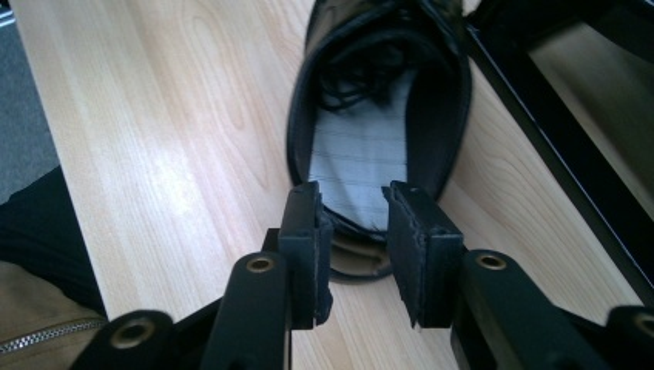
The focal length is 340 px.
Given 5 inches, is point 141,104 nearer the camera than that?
no

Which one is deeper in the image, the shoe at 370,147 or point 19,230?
point 19,230

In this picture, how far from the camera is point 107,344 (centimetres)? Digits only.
5.3

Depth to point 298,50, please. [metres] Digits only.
0.257

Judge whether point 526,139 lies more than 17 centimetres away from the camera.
yes

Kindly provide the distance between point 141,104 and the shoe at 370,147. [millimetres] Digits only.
173

